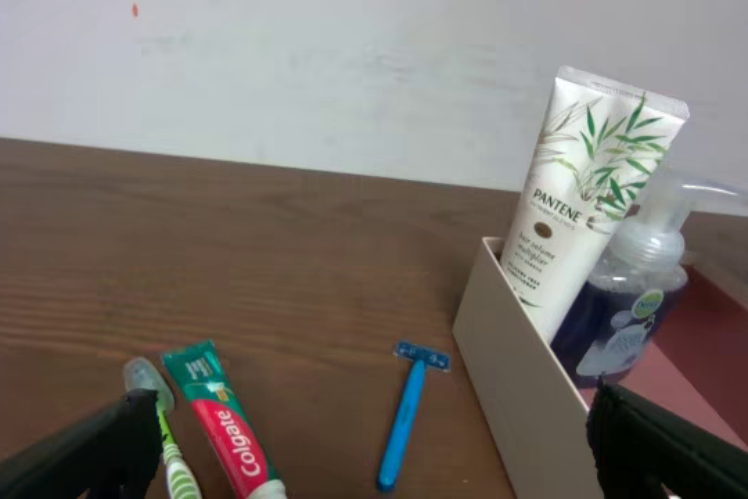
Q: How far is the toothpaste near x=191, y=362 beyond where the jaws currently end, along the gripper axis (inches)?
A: Approximately 6.2 inches
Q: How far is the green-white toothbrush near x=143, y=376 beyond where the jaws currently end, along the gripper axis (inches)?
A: Approximately 5.2 inches
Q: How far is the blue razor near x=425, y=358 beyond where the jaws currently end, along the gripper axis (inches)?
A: Approximately 7.6 inches
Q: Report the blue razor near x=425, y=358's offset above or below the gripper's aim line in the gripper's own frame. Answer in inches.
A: Down 5.8 inches
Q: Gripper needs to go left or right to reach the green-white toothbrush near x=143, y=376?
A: Left
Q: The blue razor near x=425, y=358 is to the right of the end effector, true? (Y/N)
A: Y
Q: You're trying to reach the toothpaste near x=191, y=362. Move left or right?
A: Left
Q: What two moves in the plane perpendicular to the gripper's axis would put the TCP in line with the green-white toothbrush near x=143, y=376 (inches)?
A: Left 5.1 inches; down 4.3 inches
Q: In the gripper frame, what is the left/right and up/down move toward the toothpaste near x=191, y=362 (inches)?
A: Left 4.4 inches; down 4.8 inches
